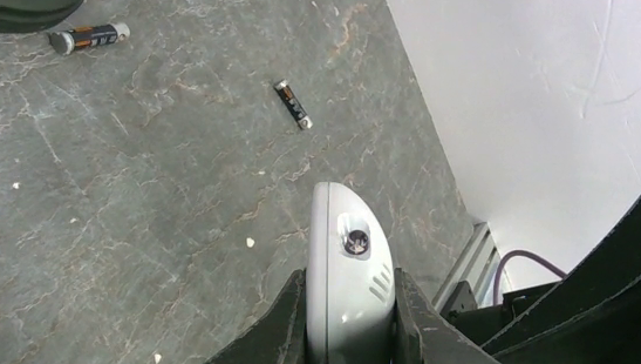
Prompt: I need to know which is nearer the camera, the spot at pixel (x=107, y=21) or the spot at pixel (x=28, y=319). Reply in plain English.
Response: Of the spot at pixel (x=107, y=21) and the spot at pixel (x=28, y=319), the shallower in depth is the spot at pixel (x=28, y=319).

Prompt: Could you estimate how far the spot at pixel (x=484, y=8) is from the camera? In mm, please. Reply in plain English.
Response: The spot at pixel (x=484, y=8) has a depth from the camera of 707 mm.

Prompt: For my depth test, please say which of the spot at pixel (x=588, y=180) and the spot at pixel (x=275, y=15) is the farther object. Reply in plain English.
Response: Measured from the camera, the farther of the spot at pixel (x=588, y=180) and the spot at pixel (x=275, y=15) is the spot at pixel (x=588, y=180).

Prompt: what depth is the spot at pixel (x=466, y=201) at
In mm, please. Reply in plain English.
Response: The spot at pixel (x=466, y=201) has a depth from the camera of 778 mm.

